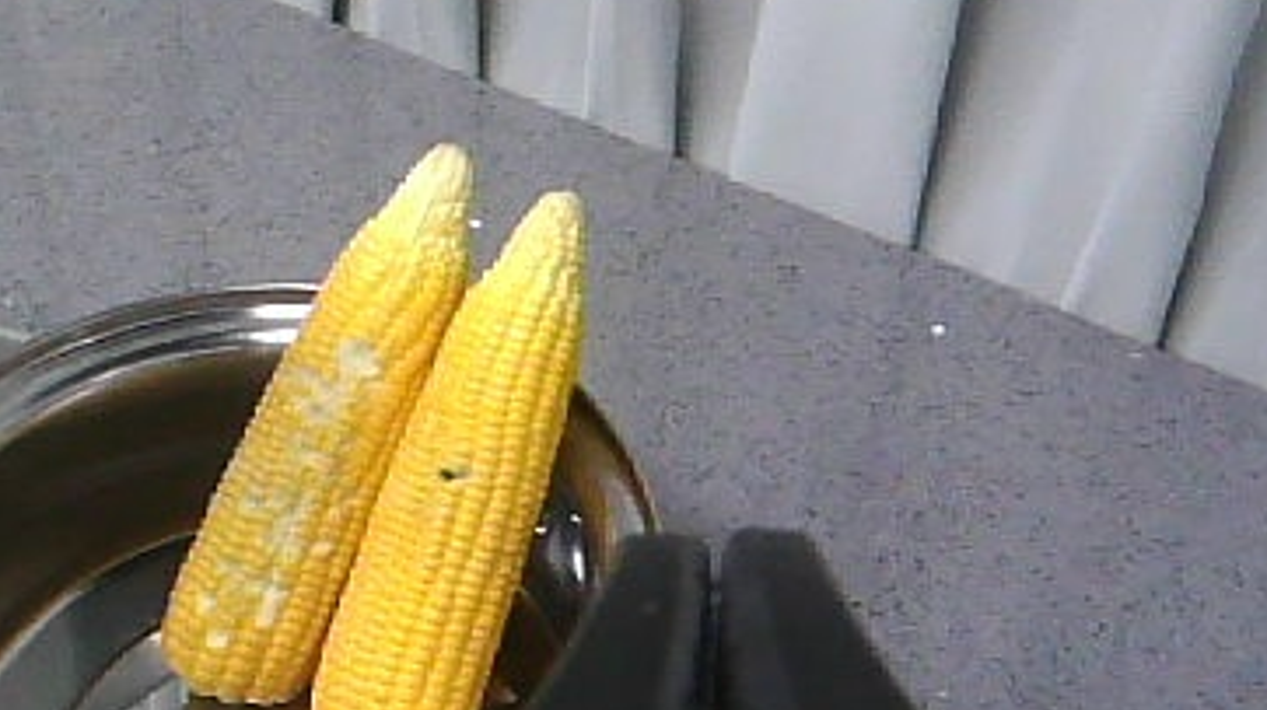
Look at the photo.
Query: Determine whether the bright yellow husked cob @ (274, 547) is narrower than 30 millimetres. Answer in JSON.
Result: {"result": false}
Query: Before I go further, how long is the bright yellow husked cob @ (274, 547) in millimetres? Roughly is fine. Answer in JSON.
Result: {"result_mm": 178}
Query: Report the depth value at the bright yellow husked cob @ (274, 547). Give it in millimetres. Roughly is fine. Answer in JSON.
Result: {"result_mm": 518}
